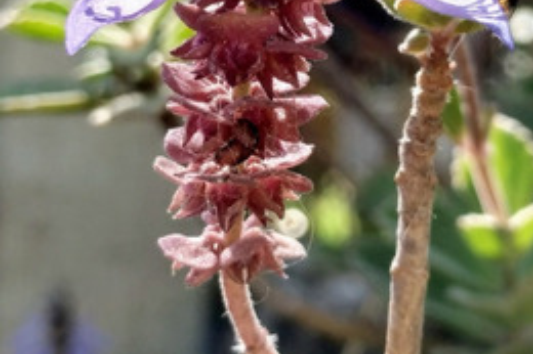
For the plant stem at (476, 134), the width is 0.005 meters.
